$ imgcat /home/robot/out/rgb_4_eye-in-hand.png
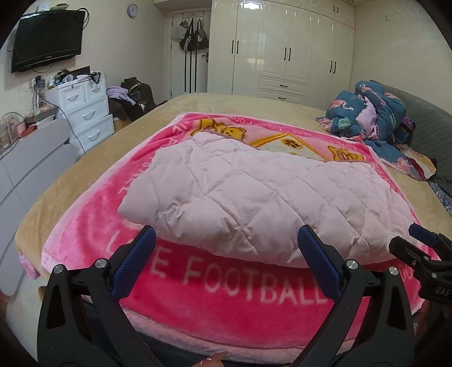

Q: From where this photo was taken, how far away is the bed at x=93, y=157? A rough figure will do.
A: 0.50m.
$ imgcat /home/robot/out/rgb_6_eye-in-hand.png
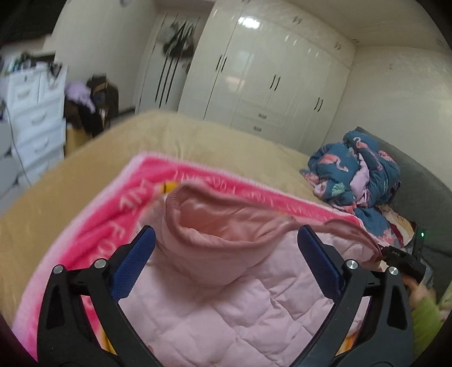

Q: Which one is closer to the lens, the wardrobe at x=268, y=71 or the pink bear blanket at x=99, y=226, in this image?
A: The pink bear blanket.
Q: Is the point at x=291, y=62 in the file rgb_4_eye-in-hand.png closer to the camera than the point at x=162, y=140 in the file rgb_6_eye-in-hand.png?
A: No.
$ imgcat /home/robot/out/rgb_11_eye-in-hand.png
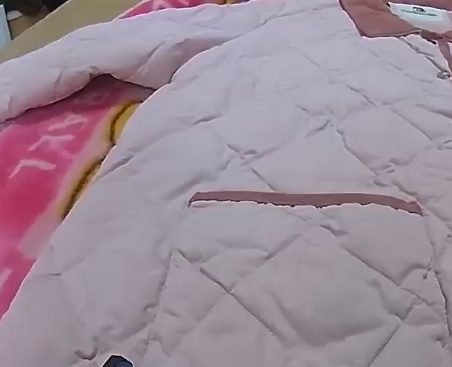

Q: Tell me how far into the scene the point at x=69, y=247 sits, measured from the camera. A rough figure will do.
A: 0.26m.
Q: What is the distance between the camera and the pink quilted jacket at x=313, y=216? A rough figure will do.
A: 0.25m.
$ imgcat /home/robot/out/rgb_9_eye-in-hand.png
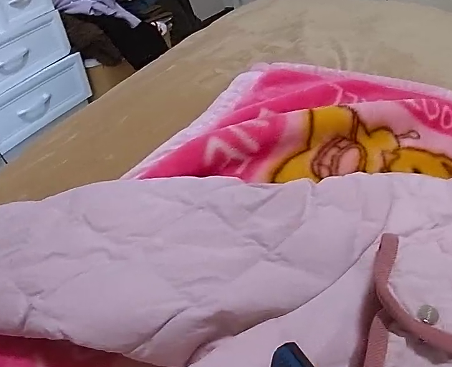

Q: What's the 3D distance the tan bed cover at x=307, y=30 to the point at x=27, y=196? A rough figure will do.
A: 0.77m.
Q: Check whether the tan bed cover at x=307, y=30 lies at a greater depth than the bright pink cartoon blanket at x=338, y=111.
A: Yes.
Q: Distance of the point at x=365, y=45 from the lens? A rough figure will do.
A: 0.79m.
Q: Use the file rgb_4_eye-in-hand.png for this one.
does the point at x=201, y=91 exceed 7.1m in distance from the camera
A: No.
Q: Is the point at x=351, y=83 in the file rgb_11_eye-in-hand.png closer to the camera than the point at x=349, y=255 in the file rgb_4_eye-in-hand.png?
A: No.
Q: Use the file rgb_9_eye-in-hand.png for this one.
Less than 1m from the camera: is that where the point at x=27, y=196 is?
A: Yes.
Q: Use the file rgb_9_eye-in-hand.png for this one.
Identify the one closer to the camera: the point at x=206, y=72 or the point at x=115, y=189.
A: The point at x=115, y=189.
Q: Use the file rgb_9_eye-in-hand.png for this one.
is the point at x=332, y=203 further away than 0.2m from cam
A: Yes.
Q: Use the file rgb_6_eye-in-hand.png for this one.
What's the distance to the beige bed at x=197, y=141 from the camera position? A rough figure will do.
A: 0.96m.
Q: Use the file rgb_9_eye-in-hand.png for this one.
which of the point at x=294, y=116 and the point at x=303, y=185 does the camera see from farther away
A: The point at x=294, y=116.
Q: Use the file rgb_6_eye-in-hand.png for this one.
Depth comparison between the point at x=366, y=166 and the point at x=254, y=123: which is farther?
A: The point at x=254, y=123.
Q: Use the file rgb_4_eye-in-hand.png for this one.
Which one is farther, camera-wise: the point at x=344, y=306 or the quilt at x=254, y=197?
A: The quilt at x=254, y=197.
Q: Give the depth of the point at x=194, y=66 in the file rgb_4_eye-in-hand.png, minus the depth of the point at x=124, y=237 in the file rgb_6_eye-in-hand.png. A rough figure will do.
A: 2.46m.
